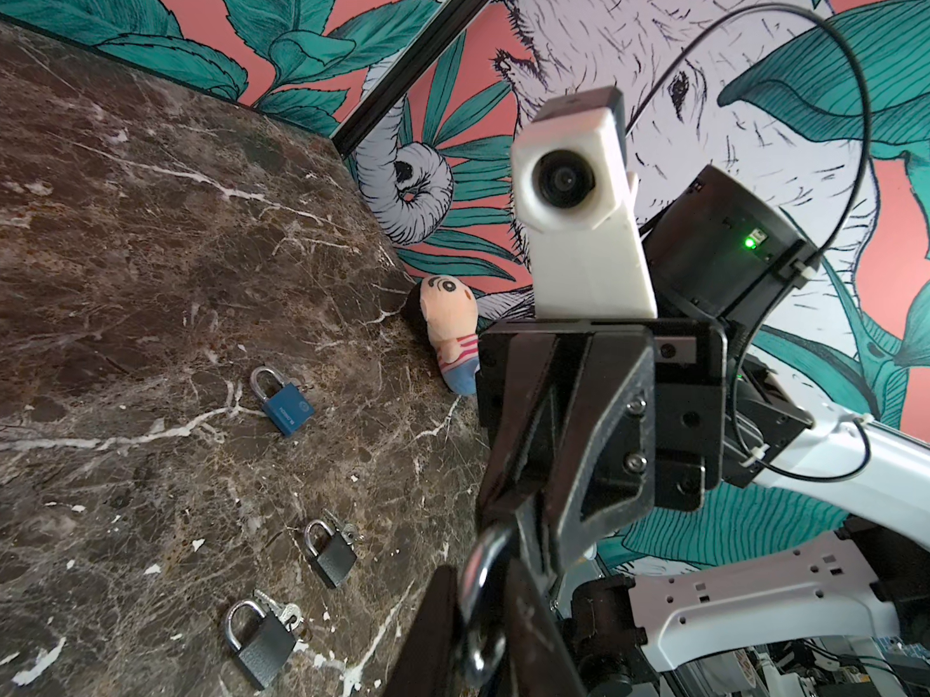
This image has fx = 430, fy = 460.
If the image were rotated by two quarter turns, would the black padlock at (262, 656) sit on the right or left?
right

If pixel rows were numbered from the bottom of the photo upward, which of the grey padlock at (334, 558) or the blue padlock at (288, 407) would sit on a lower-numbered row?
the grey padlock

